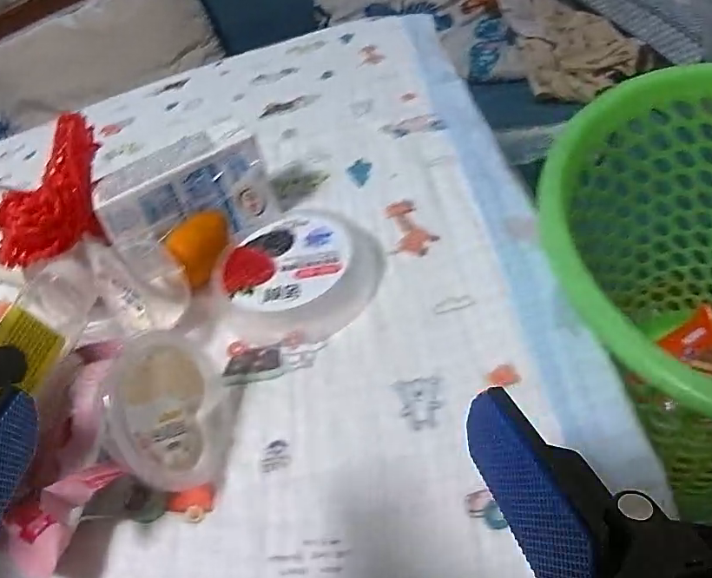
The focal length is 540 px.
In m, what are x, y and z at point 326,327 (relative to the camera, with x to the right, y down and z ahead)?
(-0.014, 0.019, 0.271)

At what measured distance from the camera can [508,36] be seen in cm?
101.7

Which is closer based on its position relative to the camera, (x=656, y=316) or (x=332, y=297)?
(x=332, y=297)

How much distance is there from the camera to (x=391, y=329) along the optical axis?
26.5cm

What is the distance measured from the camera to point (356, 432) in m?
0.228

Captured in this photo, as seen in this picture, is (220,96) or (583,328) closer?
(583,328)

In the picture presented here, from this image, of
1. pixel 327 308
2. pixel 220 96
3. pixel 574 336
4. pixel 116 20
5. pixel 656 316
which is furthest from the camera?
pixel 116 20

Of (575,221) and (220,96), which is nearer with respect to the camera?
(575,221)

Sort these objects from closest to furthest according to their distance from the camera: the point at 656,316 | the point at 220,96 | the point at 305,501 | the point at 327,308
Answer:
the point at 305,501, the point at 327,308, the point at 656,316, the point at 220,96

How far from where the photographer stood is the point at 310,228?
1.001 feet

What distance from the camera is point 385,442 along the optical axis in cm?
22.2

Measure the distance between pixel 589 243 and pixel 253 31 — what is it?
1143 millimetres

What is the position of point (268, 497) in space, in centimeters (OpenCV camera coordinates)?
(-3.4, 8.9, 21.3)

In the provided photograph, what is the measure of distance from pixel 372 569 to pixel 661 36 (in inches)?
41.66

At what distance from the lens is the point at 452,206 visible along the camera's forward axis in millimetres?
320

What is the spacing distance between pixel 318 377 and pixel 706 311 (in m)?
0.362

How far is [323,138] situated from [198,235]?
163 mm

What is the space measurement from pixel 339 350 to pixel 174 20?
1.146m

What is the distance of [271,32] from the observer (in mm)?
1213

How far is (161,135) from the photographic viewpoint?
0.487m

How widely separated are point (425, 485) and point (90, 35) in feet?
4.182

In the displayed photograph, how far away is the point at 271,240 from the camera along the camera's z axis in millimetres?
304

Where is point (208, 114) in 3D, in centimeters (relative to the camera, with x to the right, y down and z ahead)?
(-14.4, -17.5, 49.9)
